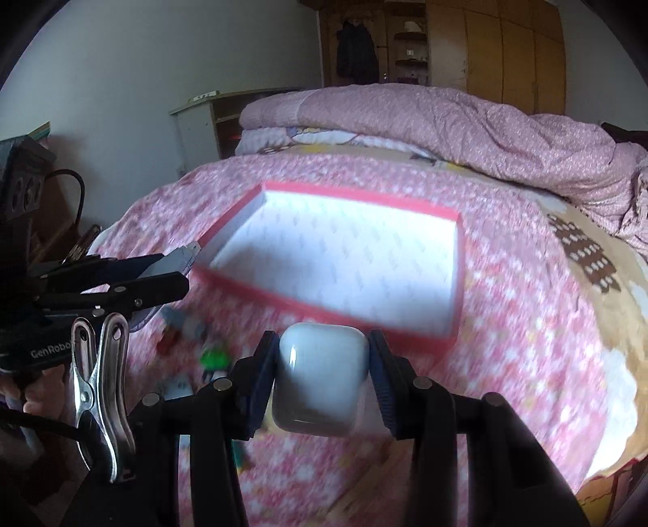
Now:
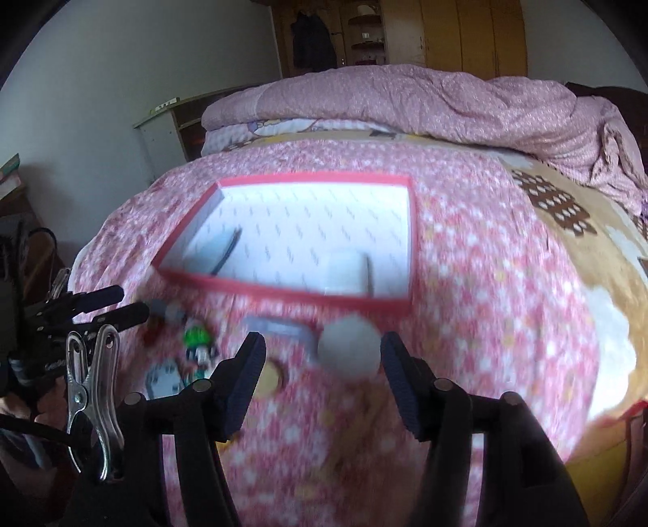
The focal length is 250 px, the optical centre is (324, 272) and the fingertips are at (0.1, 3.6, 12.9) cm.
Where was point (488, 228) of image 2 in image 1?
[525, 282]
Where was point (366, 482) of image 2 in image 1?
[371, 523]
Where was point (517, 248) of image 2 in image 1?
[550, 307]
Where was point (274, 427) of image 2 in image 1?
[288, 464]
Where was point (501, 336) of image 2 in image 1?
[522, 398]
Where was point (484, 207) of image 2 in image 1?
[523, 258]
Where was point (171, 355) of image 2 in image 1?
[184, 370]
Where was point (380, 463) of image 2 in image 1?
[388, 508]
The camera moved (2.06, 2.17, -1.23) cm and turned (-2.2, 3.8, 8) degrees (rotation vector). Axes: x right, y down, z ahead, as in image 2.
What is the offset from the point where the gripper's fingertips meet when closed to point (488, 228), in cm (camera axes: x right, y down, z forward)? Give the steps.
Match in image 1: (525, 282)
Lens distortion: too large to triangulate
Depth by eye ≈ 22.9 cm
Right of the camera ≈ 18.1 cm
Down from the camera ≈ -4.8 cm
Offset = (right, down, depth) - fingertips = (18.1, -4.8, 22.9) - (0.1, 3.6, 12.9) = (18.0, -8.4, 10.0) cm
Between the fingers? no
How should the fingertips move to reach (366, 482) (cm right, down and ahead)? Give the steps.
Match in image 1: (371, 523)
Lens distortion: too large to triangulate
Depth by eye ≈ 12.3 cm
Right of the camera ≈ 2.8 cm
Down from the camera ≈ 14.2 cm
Offset = (right, down, depth) - fingertips = (2.8, 14.2, 12.3) - (0.1, 3.6, 12.9) = (2.7, 10.6, -0.6) cm
Between the fingers? no
